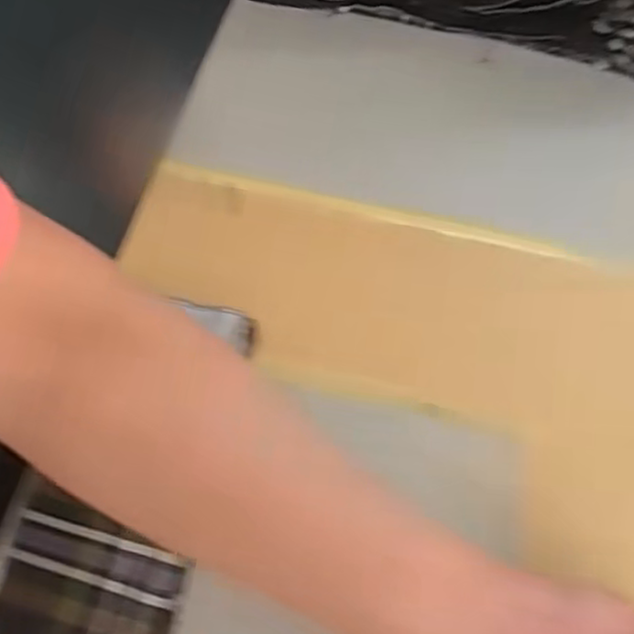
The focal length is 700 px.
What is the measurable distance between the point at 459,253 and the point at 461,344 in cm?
8.3

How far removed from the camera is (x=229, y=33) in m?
0.720

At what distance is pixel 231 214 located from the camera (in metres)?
0.626

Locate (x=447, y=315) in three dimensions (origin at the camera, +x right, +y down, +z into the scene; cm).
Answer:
(11.3, -0.5, 60.8)

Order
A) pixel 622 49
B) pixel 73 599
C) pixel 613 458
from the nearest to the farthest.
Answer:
pixel 73 599 < pixel 613 458 < pixel 622 49

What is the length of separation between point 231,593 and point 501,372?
268 millimetres

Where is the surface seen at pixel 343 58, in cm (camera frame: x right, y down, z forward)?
(2.8, -27.8, 71.3)

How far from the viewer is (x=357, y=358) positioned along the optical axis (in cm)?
59.3

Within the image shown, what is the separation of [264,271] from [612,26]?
0.434 meters

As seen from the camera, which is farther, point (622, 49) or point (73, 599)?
point (622, 49)

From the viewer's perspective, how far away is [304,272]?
0.614 metres

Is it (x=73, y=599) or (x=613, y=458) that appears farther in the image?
(x=613, y=458)

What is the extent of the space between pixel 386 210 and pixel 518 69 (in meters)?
0.226

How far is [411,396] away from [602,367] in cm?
17.1

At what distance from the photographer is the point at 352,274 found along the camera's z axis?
613mm

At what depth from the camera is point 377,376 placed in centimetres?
58.7

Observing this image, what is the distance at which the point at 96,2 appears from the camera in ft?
6.475

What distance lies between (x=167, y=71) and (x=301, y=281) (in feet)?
5.446

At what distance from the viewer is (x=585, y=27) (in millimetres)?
676

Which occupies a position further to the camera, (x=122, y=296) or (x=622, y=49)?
(x=622, y=49)

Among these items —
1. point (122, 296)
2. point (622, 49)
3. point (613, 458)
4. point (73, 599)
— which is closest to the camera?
point (122, 296)

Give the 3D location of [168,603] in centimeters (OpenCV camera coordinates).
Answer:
(-10.0, 18.8, 50.4)

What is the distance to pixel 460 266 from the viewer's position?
62.1 cm
